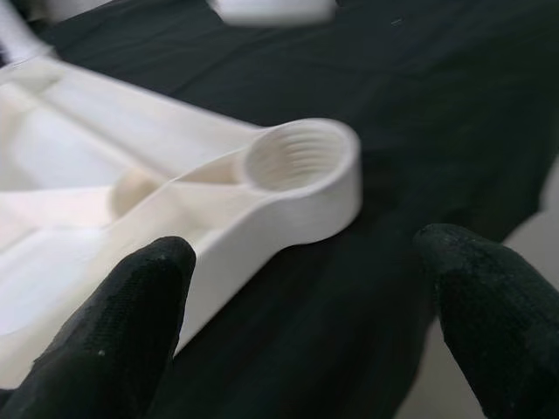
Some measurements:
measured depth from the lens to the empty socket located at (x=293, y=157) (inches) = 8
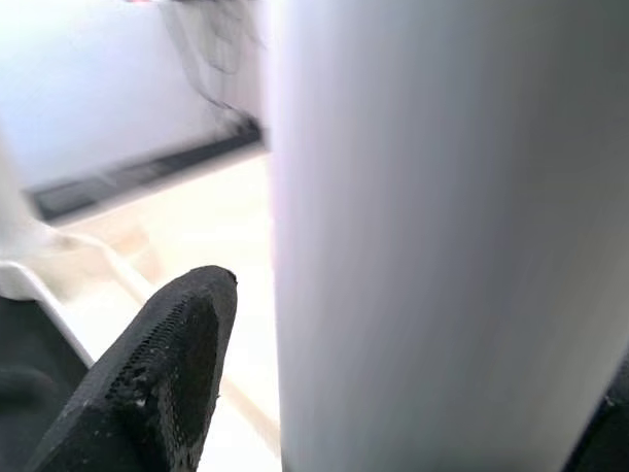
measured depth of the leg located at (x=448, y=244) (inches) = 2
